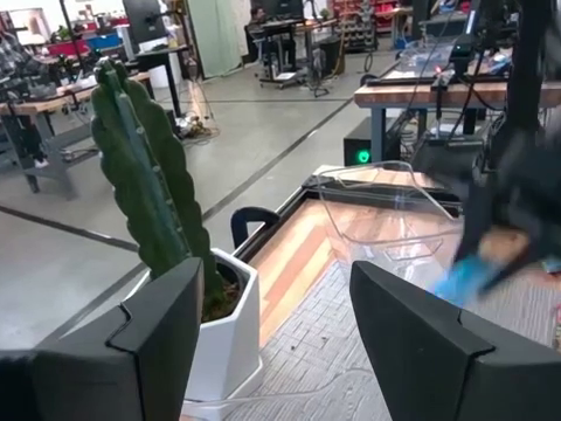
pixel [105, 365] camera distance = 0.044 metres
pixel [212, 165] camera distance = 3.625 metres
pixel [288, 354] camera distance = 0.495 metres
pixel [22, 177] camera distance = 3.819 metres
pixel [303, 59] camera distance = 6.128 metres
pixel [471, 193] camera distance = 0.366 metres
